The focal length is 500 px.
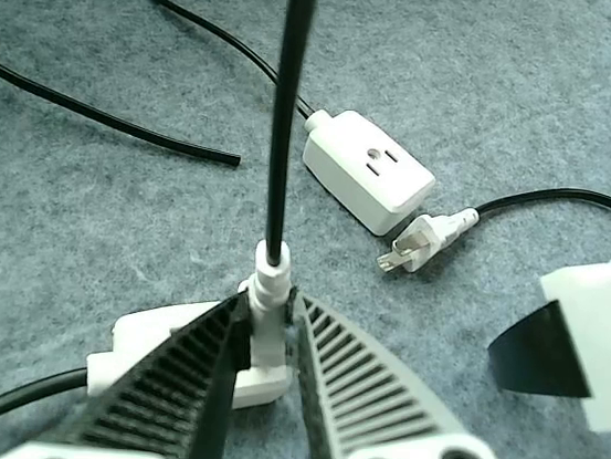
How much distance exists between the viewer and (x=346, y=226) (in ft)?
0.67

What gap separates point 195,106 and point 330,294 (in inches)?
3.99

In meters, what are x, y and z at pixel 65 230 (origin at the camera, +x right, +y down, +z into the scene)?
(-0.083, 0.000, 0.170)

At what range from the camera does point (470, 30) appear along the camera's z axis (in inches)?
12.06

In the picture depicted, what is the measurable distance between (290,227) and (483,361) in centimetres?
8.8

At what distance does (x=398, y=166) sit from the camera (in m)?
0.20

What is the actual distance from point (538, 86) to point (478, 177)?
0.09 m

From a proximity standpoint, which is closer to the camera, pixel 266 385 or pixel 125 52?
pixel 266 385

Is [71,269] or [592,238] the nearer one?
[71,269]

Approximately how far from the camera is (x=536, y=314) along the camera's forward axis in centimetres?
13.4

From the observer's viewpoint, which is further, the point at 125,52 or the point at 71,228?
the point at 125,52

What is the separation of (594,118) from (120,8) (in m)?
0.26

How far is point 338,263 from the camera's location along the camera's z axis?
193 mm

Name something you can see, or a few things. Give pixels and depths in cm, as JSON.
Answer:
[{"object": "white two-prong plug", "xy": [267, 278], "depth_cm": 11.9}, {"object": "outlet socket", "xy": [137, 345], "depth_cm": 13.8}]

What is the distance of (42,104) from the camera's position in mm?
196

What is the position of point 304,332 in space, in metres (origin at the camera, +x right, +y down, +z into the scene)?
(0.000, 0.024, 0.115)

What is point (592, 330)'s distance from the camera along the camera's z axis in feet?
0.39

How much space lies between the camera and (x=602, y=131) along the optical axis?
287 millimetres
